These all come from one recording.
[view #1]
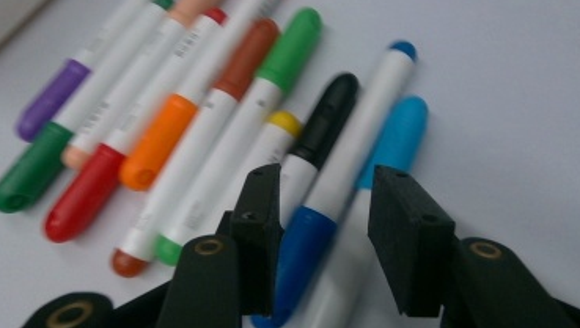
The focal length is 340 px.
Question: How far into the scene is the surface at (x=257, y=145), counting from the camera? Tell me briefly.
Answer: It's about 149 millimeters away.

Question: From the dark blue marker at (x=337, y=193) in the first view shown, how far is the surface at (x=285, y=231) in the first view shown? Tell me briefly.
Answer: Best guess: 25 millimeters.

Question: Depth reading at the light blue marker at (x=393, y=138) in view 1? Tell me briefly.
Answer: Estimated at 140 millimeters.

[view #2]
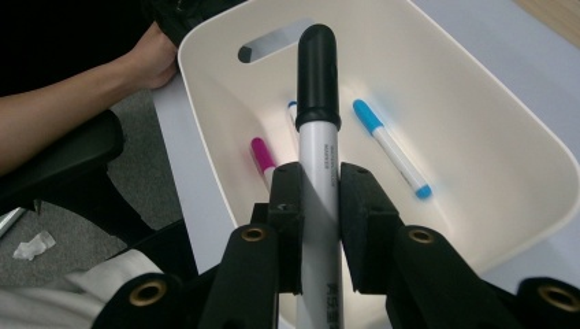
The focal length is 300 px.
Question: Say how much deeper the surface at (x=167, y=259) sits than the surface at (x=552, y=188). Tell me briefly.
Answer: Around 259 millimeters, I think.

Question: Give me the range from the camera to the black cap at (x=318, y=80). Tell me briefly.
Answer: The black cap at (x=318, y=80) sits about 114 millimeters away.

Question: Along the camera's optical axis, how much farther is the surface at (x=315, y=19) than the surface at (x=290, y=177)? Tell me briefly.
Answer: About 203 millimeters further away.

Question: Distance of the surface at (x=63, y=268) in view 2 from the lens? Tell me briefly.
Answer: Somewhere near 1081 millimeters.

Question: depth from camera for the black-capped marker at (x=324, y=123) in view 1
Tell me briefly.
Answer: About 146 millimeters from the camera.

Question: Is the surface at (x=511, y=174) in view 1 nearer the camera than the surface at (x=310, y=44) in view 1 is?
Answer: yes

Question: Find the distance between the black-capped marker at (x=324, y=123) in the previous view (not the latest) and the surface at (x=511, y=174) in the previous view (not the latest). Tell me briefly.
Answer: Looks like 81 millimeters.

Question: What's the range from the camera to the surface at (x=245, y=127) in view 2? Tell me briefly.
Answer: Approximately 348 millimeters.

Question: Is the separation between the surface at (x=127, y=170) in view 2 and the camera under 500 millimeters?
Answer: no

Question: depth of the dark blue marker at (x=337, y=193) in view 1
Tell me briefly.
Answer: About 137 millimeters.

